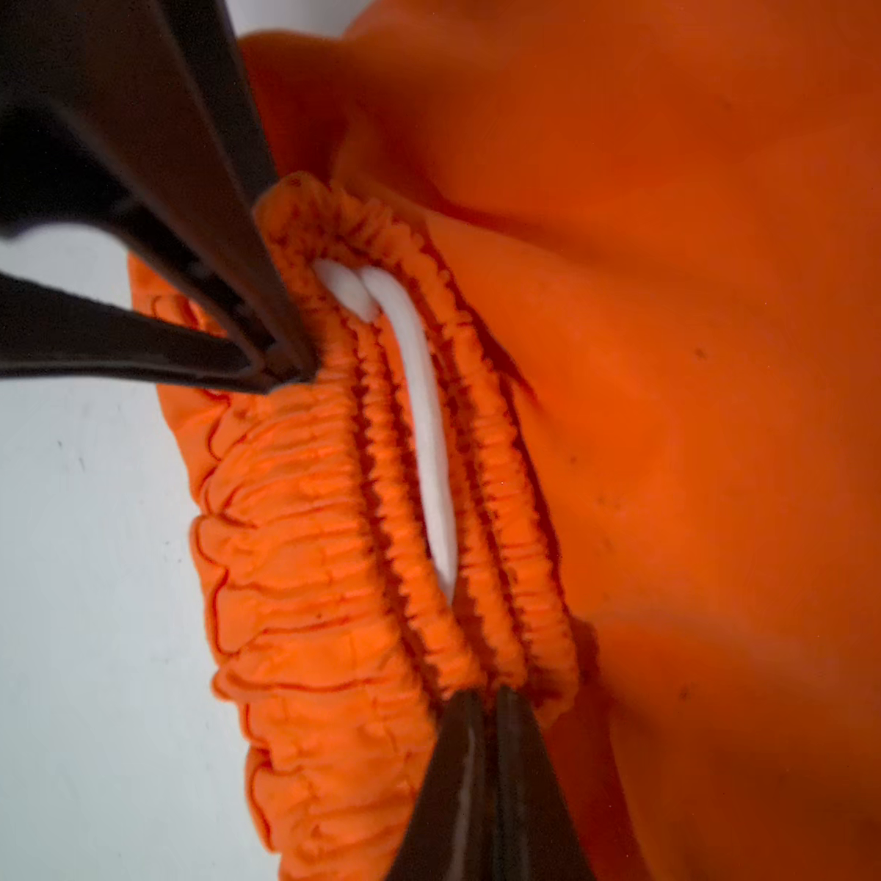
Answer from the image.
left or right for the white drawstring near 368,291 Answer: Left
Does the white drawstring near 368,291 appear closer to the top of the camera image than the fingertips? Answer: Yes
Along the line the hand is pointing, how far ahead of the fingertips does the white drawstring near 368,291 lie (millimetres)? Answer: 42 mm
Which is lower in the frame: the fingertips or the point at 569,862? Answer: The point at 569,862
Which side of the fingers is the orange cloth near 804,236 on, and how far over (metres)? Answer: 0.064 m to the right
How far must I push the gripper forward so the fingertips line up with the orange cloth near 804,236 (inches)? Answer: 1.6 in
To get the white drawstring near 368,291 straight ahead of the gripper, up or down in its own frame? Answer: Up
